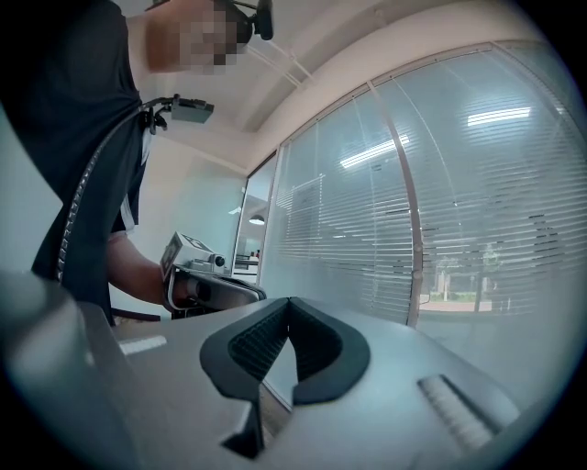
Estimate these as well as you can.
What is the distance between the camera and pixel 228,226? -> 80.9 in
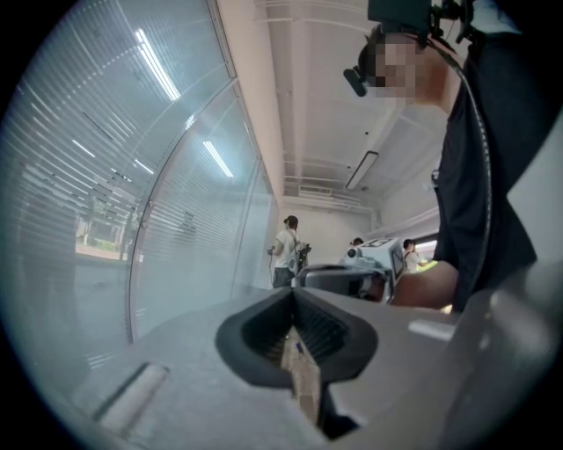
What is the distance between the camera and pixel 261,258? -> 100.8 in
